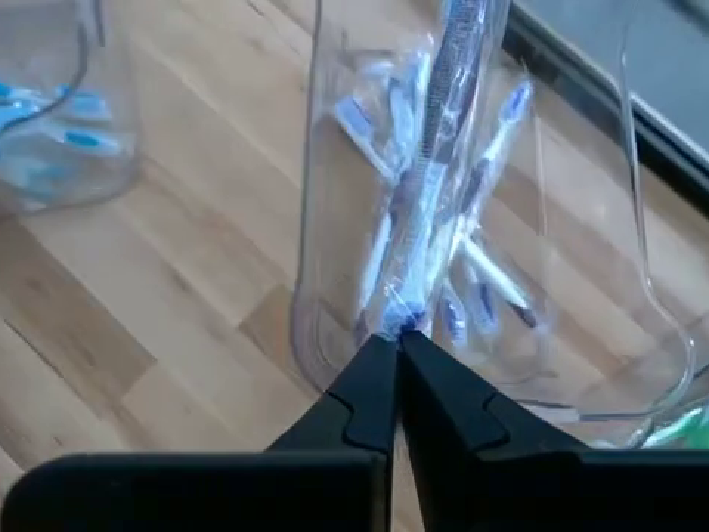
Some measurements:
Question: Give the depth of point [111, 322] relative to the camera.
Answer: 27.5 cm.

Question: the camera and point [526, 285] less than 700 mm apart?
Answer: Yep.

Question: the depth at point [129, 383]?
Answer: 26.9 cm.

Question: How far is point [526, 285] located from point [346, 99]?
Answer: 17.1 cm.

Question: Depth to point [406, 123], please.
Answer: 31.9 cm.

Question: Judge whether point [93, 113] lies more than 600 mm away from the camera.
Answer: Nope.

